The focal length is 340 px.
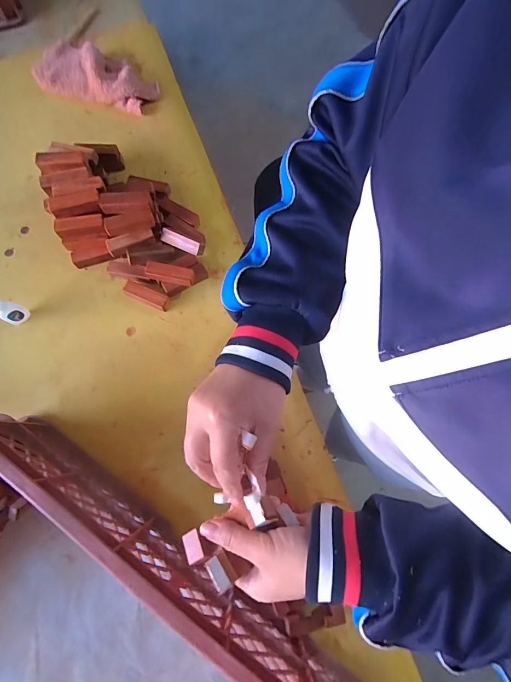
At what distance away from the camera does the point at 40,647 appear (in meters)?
0.435

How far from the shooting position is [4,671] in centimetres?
42.9

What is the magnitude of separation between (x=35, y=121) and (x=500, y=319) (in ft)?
2.871

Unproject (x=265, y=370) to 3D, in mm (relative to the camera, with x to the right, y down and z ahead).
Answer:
(7, 22, 259)

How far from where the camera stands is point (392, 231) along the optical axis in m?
0.206

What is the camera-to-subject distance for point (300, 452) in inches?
20.67

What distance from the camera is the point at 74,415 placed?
1.742ft

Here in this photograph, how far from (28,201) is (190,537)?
66.2 centimetres

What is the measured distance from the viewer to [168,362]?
22.01 inches

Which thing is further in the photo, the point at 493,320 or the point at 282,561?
the point at 282,561

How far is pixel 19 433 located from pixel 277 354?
37.2 cm

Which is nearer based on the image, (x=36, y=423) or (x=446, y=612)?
(x=446, y=612)

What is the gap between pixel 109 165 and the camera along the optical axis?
63.0 centimetres

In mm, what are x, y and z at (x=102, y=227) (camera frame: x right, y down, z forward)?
(-249, -184, 558)

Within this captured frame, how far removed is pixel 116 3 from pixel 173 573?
1121 millimetres

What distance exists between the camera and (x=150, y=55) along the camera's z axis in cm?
73.6

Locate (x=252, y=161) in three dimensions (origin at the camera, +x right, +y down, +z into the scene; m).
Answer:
(-0.016, -0.980, 1.870)

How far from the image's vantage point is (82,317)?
1.909 feet

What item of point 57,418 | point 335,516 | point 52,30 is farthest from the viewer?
point 52,30

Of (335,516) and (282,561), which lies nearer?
(282,561)

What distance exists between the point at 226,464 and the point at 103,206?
477mm

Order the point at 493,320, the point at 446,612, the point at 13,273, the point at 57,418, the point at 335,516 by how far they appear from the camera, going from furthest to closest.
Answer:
the point at 13,273 → the point at 57,418 → the point at 335,516 → the point at 446,612 → the point at 493,320

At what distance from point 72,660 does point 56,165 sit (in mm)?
707
